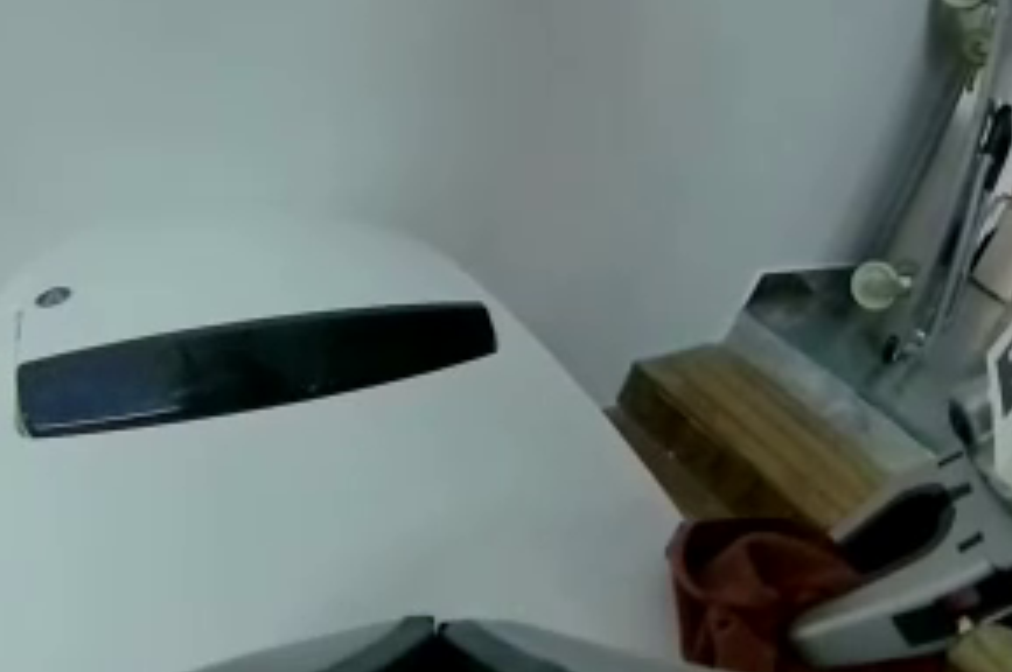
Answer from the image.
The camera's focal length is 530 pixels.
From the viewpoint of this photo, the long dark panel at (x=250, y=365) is 27.9cm away.
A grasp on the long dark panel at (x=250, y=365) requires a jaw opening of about 5.1cm.
